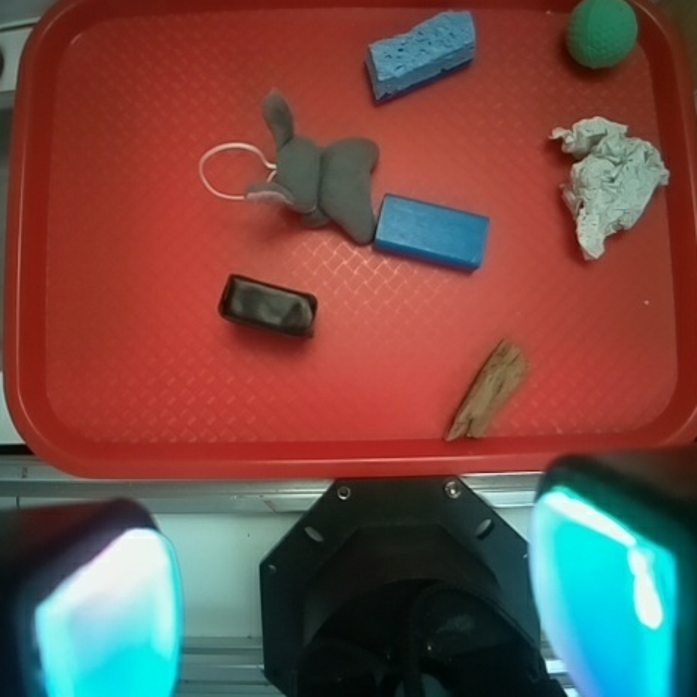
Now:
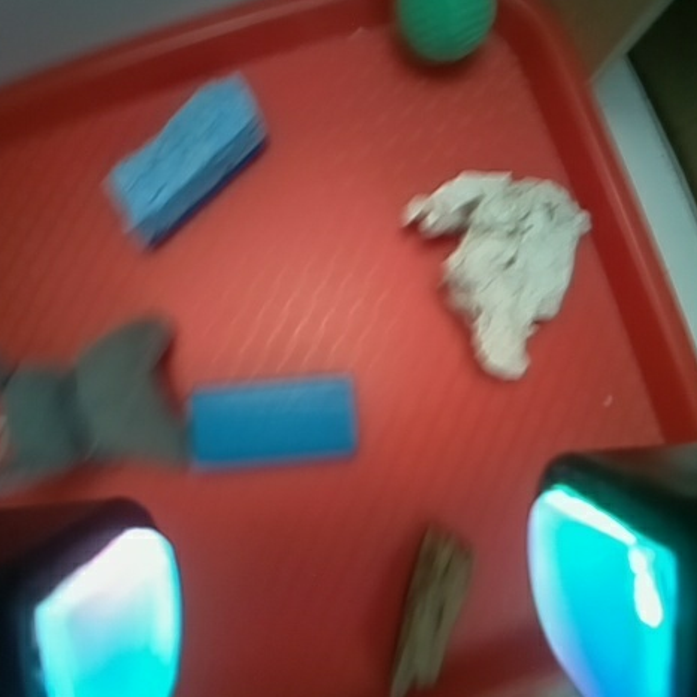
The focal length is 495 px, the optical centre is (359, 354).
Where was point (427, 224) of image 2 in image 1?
[565, 142]
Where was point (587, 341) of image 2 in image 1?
[643, 255]
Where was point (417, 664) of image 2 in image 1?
[475, 413]
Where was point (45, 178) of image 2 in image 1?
[321, 36]
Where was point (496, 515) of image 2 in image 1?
[551, 344]
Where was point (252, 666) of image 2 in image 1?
[364, 386]
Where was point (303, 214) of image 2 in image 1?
[484, 113]
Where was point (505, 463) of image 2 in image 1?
[567, 313]
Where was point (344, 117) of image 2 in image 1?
[527, 62]
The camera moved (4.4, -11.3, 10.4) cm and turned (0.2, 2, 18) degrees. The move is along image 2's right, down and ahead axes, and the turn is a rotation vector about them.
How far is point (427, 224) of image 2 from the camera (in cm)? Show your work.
Match in image 1: (565, 142)
Lens distortion: small
Without the rotation = (565, 142) rotated by (-0.2, -2, -18) degrees = (471, 96)
Parallax in y = 96 - 224 = -128 px
Pixels from centre = 96 - 354 = -258 px
Depth = (focal length × move down - pixels from centre × move ahead) / parallax = (495 × (-11.3) - (-258) × 10.4) / (-128) = (-5593.5 - (-2683.2)) / (-128) = -2910.3 / (-128) = 22.7 cm
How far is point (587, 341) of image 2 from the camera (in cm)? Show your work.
Match in image 1: (643, 255)
Lens distortion: too large to triangulate
Estimated depth ≈ 22.8 cm
